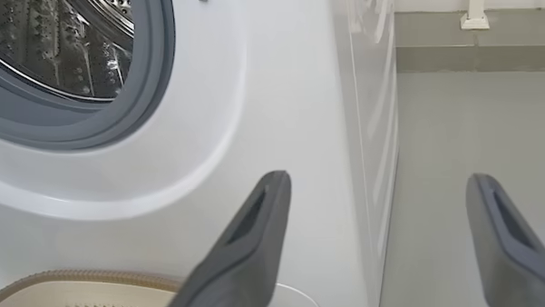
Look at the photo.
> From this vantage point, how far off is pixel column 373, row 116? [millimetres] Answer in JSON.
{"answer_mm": 460}
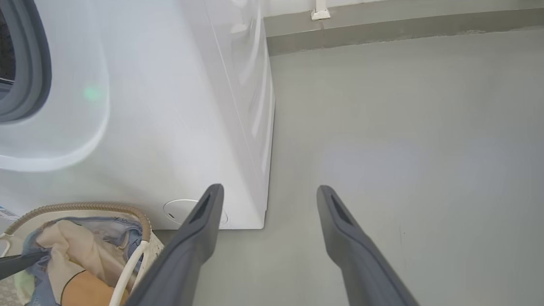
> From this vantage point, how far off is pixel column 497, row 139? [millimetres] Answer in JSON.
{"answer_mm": 483}
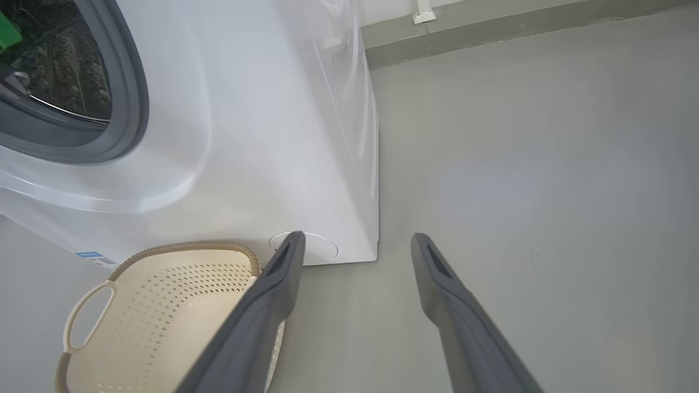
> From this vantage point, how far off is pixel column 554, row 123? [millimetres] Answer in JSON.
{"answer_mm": 531}
